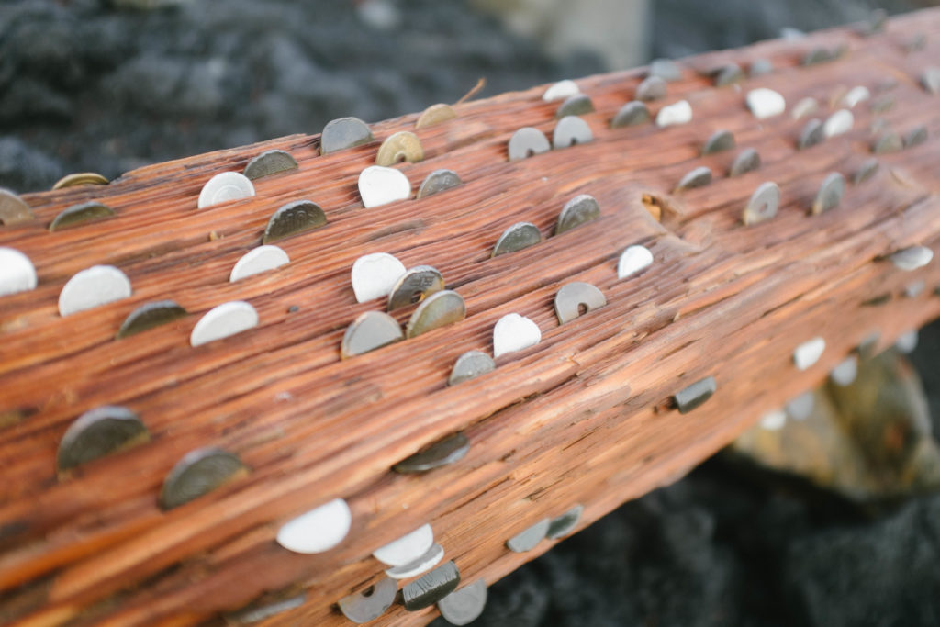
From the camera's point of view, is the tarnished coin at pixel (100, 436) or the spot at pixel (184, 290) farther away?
the spot at pixel (184, 290)
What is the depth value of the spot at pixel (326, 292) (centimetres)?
Looks like 26 cm.
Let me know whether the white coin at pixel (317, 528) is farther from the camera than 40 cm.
No.
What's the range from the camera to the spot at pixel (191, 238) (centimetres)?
Somewhere near 26 cm.
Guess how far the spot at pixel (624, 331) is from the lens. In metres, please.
0.27 m, roughly.
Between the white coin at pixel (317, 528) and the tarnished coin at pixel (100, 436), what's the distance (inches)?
Just about 2 in.
